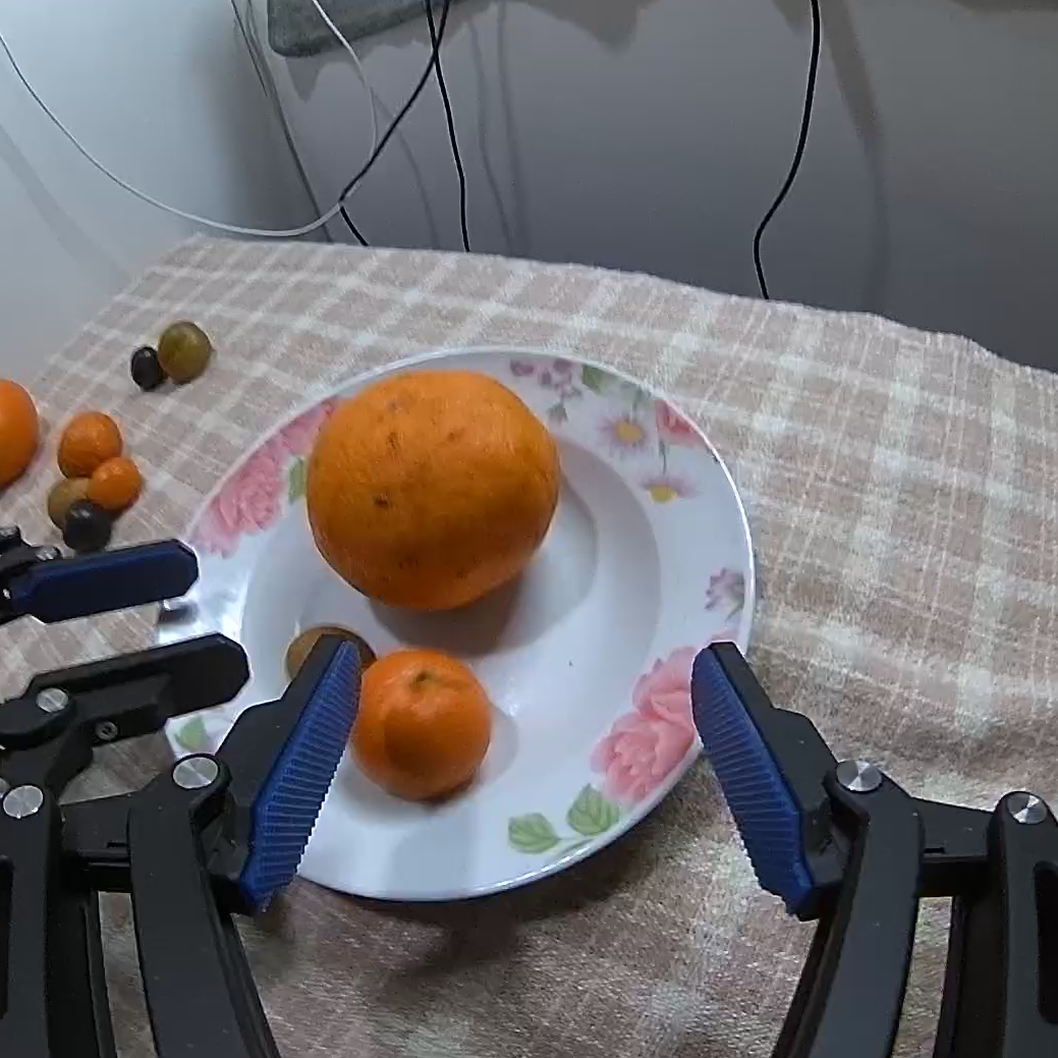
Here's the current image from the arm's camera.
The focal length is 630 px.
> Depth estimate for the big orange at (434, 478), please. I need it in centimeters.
approximately 15.3 centimeters
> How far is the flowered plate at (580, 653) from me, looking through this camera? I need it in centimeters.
approximately 17.5 centimeters
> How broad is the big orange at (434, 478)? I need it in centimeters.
approximately 7.0 centimeters
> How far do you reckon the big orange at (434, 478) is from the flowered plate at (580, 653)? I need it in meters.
approximately 0.067 meters
